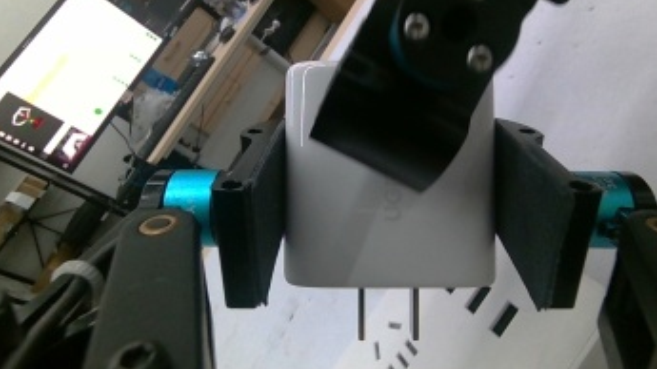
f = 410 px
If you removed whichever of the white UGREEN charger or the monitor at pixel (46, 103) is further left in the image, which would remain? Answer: the white UGREEN charger
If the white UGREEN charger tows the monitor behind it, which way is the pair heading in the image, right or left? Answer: right
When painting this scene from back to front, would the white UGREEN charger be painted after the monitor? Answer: yes
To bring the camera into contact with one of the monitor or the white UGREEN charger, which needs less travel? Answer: the white UGREEN charger
